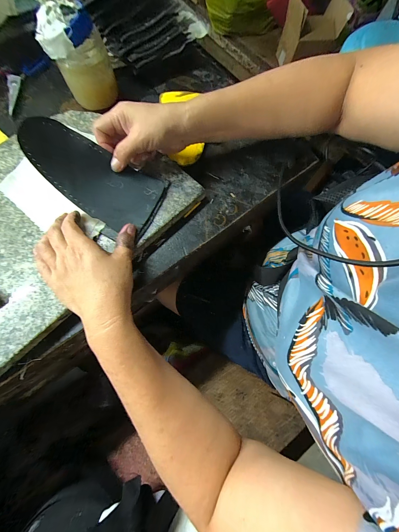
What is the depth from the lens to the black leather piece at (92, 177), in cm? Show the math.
Opposite edges: (17, 134), (155, 215)
True size parallel to the image plane ≈ 20.1 cm
Size in the image = √((155 − 17)² + (215 − 134)²) = 160 px
Focal length ≈ 220 px
Depth = focal length × true size ÷ size in the image = 220 × 20.1 ÷ 160 = 27.6 cm
